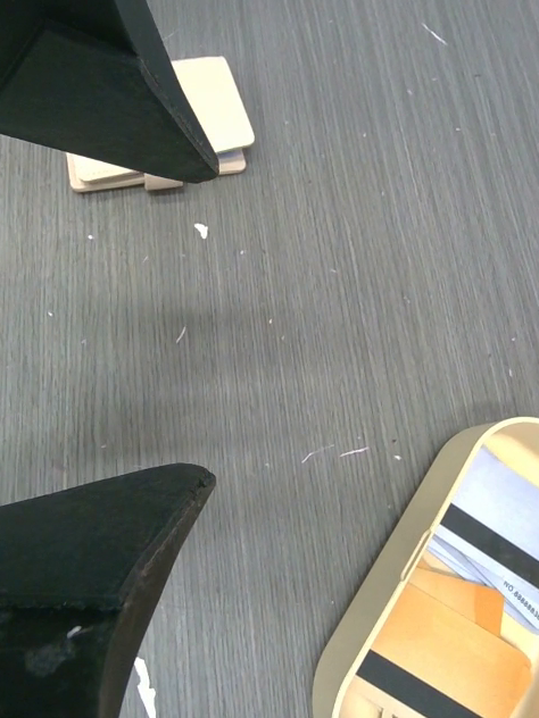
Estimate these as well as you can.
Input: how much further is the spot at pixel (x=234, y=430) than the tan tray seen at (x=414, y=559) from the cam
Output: ~4.0 cm.
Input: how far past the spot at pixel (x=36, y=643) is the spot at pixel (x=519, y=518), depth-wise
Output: ~20.3 cm.
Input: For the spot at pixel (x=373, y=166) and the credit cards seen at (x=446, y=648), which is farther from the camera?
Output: The spot at pixel (x=373, y=166).
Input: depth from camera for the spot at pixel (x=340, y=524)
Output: ~26.2 cm.
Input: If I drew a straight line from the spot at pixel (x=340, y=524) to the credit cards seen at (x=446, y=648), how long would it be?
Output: ~7.6 cm.
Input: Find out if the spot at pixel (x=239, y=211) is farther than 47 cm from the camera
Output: No.
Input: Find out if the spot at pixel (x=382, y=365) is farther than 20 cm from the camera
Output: Yes.
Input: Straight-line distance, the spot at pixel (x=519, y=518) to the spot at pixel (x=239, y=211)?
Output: ~23.2 cm.
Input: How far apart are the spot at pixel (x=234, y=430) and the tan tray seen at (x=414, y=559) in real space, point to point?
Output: ~10.5 cm.
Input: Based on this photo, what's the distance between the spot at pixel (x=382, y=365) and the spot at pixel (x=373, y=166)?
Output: ~13.2 cm.
